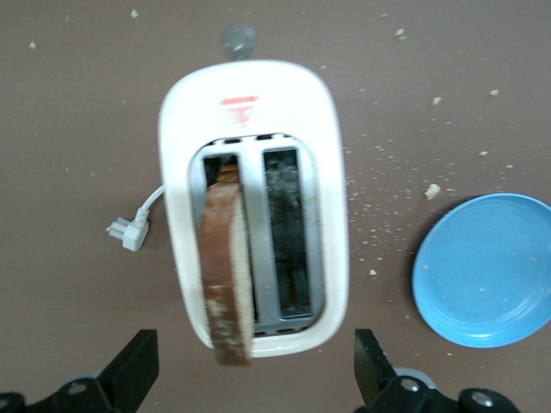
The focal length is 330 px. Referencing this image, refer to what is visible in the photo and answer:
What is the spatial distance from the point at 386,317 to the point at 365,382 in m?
0.331

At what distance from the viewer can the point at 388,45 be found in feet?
1.213

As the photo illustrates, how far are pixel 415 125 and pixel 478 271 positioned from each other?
0.202 m

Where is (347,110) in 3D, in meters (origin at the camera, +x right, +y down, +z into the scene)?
(0.079, -0.114, 0.382)

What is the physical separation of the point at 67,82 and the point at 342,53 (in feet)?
1.001

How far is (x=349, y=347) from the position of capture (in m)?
0.440

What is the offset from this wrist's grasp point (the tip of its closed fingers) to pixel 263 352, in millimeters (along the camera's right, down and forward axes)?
(-1, 47, 92)

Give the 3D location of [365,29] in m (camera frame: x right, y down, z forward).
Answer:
(0.096, -0.200, 0.366)

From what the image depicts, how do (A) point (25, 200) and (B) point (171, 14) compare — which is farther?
(A) point (25, 200)

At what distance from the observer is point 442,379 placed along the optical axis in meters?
0.454

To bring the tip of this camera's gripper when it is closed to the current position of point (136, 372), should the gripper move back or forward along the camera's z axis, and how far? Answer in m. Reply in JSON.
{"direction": "back", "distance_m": 0.037}

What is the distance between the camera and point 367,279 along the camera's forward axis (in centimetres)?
42.2

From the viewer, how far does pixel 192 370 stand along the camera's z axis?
440 millimetres

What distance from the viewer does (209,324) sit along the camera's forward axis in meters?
0.165

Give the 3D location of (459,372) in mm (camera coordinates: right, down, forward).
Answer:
(248, 222, 453)

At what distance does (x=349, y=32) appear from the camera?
14.40 inches

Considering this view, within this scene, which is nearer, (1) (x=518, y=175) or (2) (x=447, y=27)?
(2) (x=447, y=27)

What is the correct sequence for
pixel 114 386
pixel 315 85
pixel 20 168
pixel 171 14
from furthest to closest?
1. pixel 20 168
2. pixel 171 14
3. pixel 315 85
4. pixel 114 386

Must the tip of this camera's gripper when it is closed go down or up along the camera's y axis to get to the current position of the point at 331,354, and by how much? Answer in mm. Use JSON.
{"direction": "down", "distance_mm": 131}

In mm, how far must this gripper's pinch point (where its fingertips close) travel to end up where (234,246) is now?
46

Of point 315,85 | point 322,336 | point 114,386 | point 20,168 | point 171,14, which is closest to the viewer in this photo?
point 114,386

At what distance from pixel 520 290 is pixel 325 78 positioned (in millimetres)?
361

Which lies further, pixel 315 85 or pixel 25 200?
pixel 25 200

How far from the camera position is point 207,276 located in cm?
16.5

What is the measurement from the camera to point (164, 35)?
1.178 feet

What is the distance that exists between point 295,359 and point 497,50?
446mm

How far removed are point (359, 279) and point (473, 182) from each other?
0.182 m
